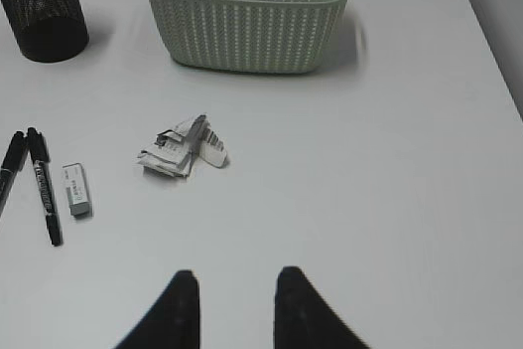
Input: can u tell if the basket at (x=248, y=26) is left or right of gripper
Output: Right.
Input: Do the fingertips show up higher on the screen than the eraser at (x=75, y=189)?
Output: No.
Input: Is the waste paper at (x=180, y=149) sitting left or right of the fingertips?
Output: Left.
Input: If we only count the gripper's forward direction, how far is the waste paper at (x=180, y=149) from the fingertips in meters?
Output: Roughly 0.309m.
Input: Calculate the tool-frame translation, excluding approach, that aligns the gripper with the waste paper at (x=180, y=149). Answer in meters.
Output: 0.047m left and 0.057m down.
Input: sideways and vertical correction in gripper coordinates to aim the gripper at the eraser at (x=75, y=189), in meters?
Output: 0.130m left and 0.080m down.
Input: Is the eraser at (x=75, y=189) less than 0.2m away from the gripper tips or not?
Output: No.
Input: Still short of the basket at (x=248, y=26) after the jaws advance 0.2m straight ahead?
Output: Yes.
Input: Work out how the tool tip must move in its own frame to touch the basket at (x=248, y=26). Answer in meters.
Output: 0.015m right, 0.037m up and 0.390m forward.
